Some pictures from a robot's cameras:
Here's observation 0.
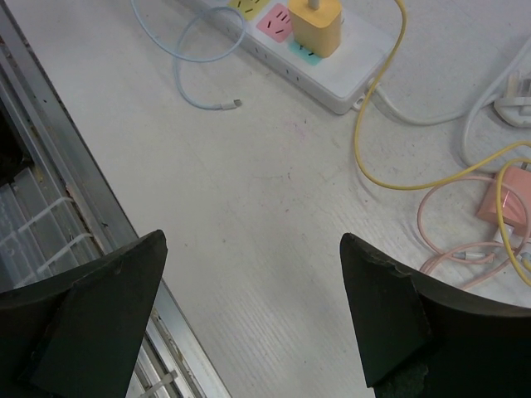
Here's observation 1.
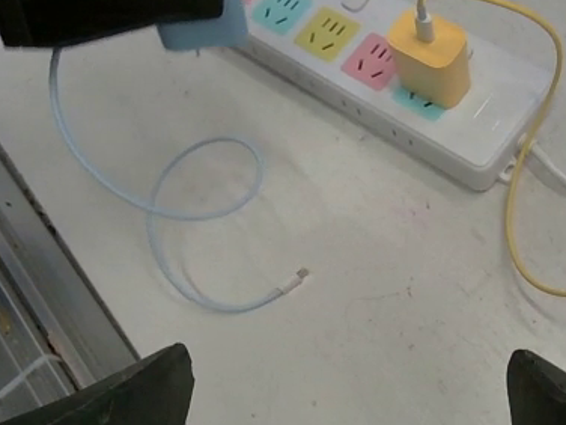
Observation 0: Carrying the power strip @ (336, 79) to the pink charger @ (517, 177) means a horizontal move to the right in the frame.
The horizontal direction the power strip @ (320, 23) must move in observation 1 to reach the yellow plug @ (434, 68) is right.
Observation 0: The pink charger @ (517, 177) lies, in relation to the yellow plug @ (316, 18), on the right side of it in the image.
